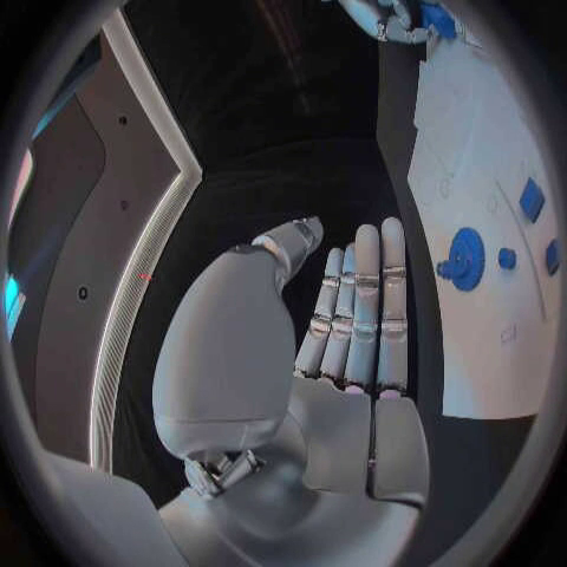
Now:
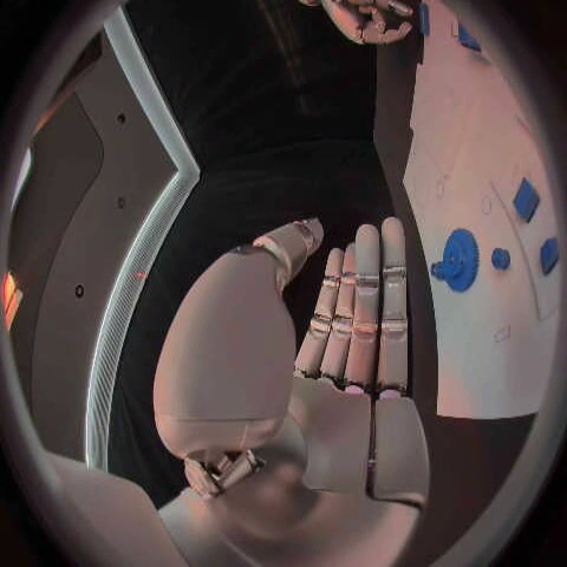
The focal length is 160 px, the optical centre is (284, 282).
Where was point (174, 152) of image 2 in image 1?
[175, 153]
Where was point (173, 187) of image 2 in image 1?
[175, 188]
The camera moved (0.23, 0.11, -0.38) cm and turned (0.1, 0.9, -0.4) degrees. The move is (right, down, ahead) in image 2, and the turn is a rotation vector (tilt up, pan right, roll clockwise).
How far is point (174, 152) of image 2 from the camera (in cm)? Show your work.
Same point in image 1: (175, 153)
Lens distortion: too large to triangulate
Depth by eye ≈ 107.5 cm
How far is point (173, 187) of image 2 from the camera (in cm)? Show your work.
Same point in image 1: (175, 188)
Lens distortion: too large to triangulate
Depth by eye ≈ 111.4 cm
